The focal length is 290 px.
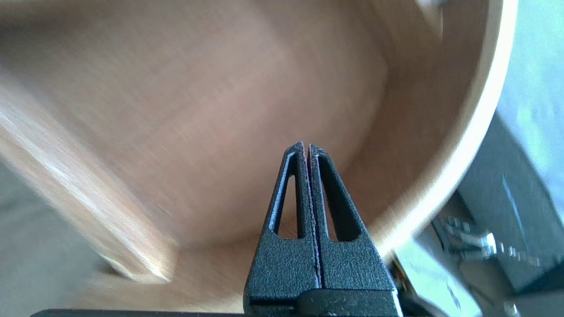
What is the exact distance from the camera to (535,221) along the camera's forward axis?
54.9 cm

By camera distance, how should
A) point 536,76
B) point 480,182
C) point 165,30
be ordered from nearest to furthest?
point 165,30, point 536,76, point 480,182

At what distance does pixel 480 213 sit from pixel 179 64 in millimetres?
746

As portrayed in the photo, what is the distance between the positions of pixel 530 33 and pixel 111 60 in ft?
1.810

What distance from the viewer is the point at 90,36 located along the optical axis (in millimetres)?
205

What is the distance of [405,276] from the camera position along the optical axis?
529 mm

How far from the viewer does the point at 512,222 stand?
0.592m

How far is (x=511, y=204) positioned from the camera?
57.0 centimetres

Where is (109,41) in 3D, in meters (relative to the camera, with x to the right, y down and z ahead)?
(-0.126, -0.088, 0.208)

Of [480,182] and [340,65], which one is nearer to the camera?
[340,65]

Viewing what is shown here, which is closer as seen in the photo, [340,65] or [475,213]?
[340,65]

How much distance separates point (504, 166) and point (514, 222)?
14.5cm

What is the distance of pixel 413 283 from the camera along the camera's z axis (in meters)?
0.522

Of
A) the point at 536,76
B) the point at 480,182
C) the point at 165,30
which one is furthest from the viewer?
the point at 480,182

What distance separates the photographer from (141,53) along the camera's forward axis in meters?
0.214

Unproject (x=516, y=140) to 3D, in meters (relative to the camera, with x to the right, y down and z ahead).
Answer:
(0.404, -0.035, 0.482)

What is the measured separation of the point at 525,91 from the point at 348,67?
0.373 metres

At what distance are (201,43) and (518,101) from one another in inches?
19.56

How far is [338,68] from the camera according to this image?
0.254 meters

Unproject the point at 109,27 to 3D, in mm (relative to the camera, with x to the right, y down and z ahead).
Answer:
(-125, -98, 207)

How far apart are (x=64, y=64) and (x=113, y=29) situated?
0.139 ft

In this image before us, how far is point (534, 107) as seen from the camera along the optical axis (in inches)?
17.71

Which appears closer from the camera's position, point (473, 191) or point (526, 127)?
point (526, 127)
